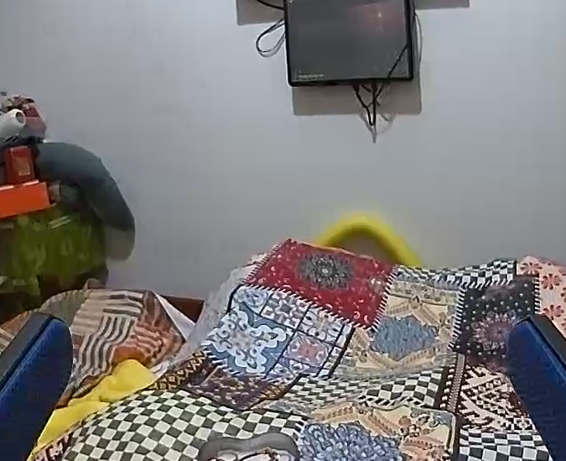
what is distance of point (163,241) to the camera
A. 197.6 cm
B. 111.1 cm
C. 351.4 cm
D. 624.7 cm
A. 197.6 cm
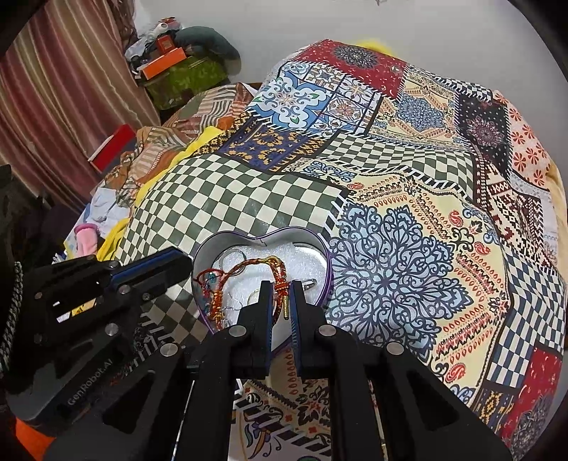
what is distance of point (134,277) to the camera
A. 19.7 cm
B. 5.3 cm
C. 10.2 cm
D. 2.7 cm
C. 10.2 cm
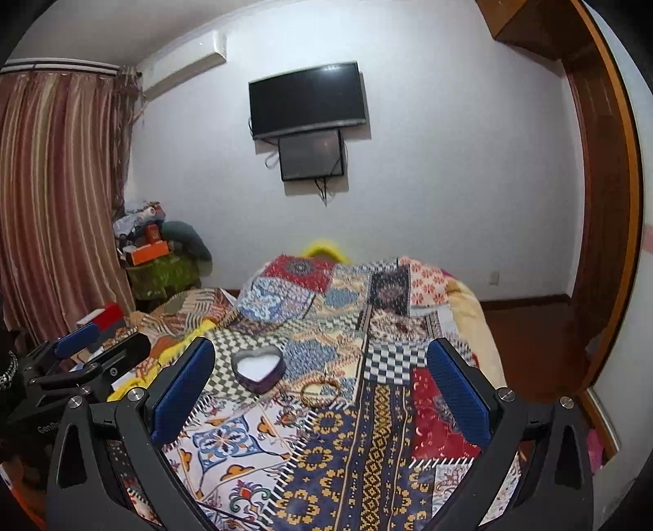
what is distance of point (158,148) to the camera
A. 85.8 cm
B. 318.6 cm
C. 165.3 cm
C. 165.3 cm
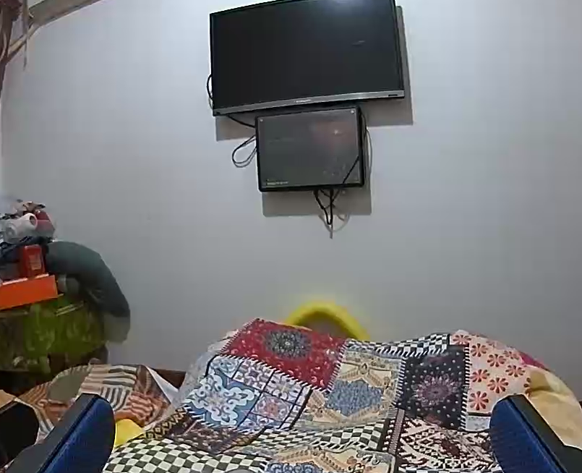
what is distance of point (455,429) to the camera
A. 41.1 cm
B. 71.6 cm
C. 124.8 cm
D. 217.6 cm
B. 71.6 cm
